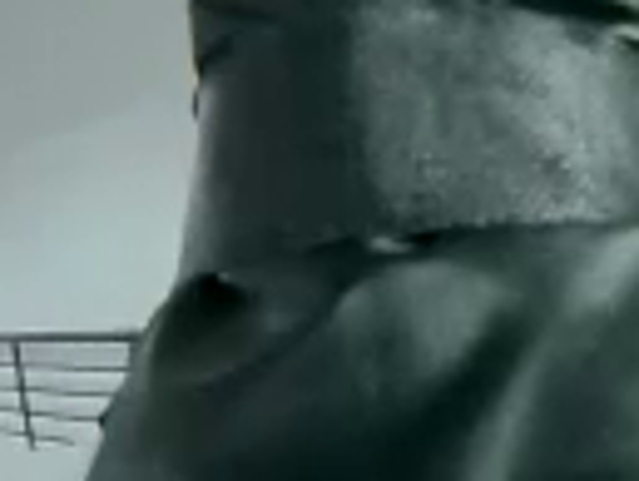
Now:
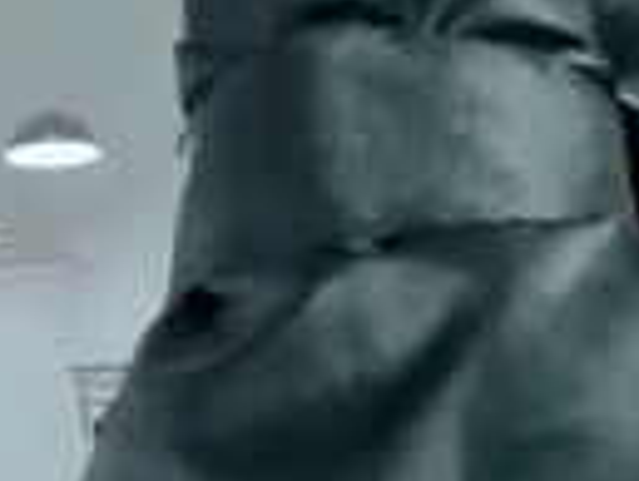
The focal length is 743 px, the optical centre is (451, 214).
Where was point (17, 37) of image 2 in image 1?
out of view
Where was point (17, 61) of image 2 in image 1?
out of view
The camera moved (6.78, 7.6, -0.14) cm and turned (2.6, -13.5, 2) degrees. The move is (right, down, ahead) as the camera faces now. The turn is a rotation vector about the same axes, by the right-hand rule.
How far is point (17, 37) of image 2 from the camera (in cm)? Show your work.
Same point in image 1: out of view, so can't triangulate
Depth ≈ 441.1 cm
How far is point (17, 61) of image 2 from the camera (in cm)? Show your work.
Same point in image 1: out of view, so can't triangulate
Depth ≈ 470.6 cm
